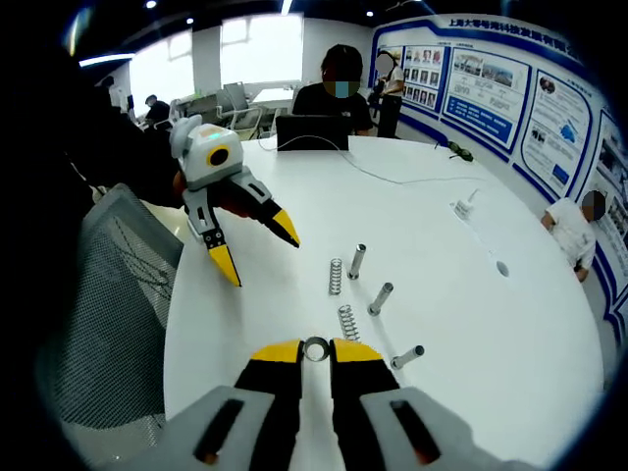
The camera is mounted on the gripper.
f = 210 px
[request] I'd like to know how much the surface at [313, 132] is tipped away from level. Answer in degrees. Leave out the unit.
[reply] 77
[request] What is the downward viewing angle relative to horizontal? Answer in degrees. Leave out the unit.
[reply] 44
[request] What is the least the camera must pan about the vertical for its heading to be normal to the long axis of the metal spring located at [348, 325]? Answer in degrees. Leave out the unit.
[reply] 79
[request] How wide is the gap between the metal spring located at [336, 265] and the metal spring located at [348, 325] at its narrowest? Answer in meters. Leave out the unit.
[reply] 0.019
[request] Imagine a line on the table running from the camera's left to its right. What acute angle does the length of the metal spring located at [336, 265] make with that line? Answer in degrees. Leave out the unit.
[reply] 82
